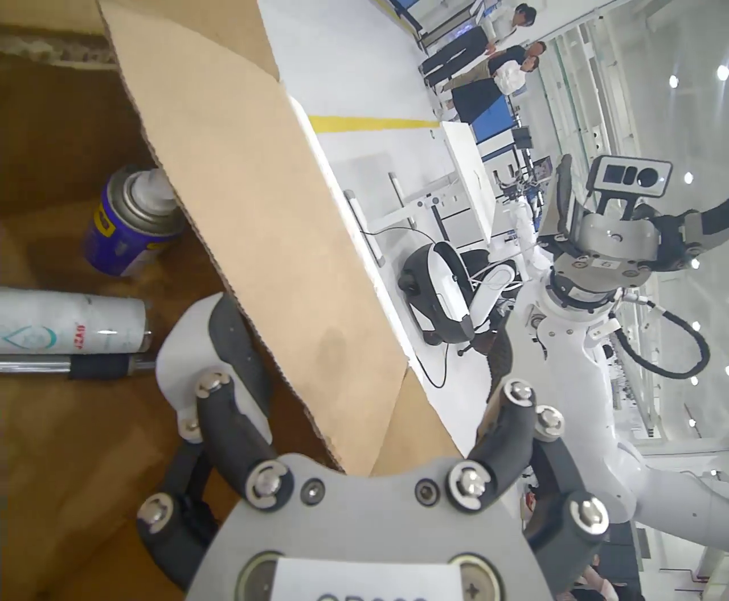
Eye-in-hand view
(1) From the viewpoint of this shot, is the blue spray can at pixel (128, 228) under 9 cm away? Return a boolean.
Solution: False
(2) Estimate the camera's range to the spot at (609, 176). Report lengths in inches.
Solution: Approximately 10.0 in
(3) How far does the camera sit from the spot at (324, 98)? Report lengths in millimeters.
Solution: Approximately 1702 mm
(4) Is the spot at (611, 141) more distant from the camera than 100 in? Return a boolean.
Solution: True
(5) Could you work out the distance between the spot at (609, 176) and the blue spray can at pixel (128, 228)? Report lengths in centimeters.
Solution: Approximately 39.5 cm
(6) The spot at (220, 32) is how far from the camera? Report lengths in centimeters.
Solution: Approximately 13.9 cm
